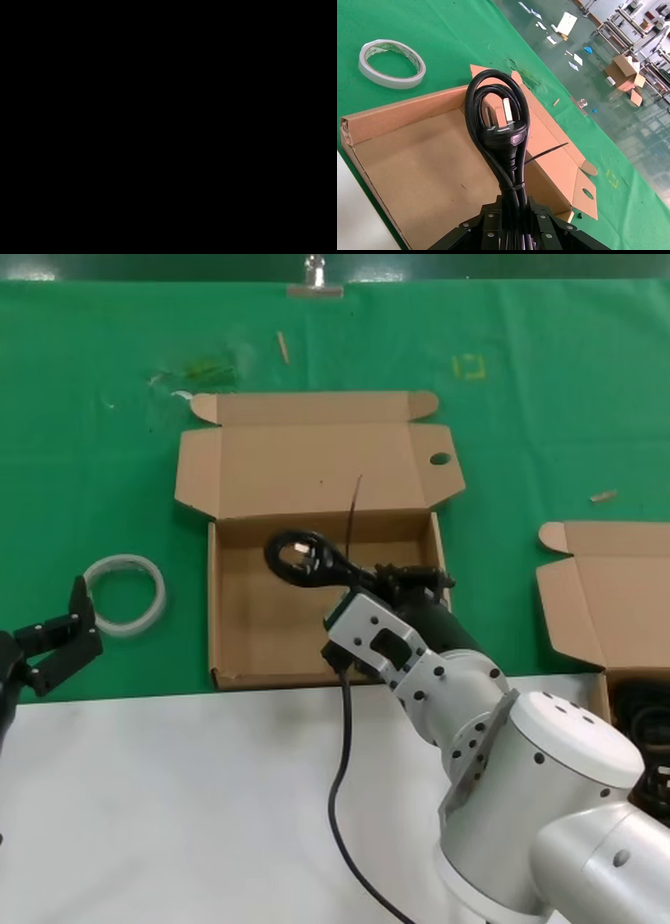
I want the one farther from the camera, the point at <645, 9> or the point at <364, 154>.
The point at <645, 9>.
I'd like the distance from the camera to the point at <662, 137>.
4.103 m.
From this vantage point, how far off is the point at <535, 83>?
0.555 m.
